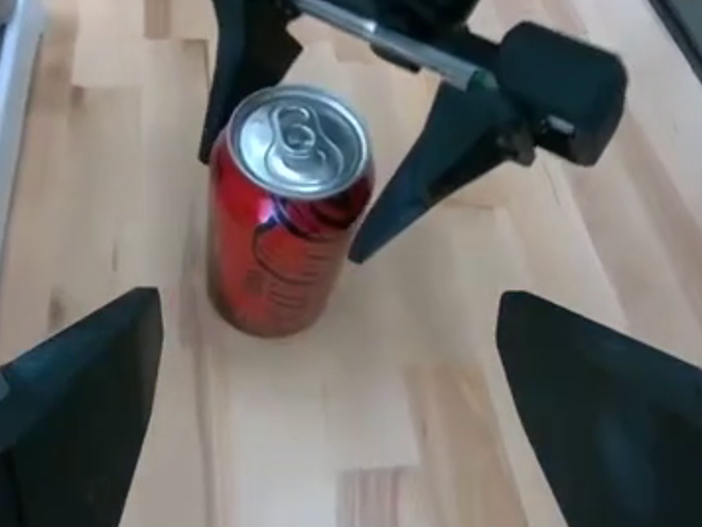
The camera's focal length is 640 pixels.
### Would you mind estimating how wide the red cola can at pixel [292, 160] is? Tell me briefly.
About 60mm.

### Estimate the camera's range to the red cola can at pixel [292, 160]. Answer in a sentence.
I'd estimate 234mm.

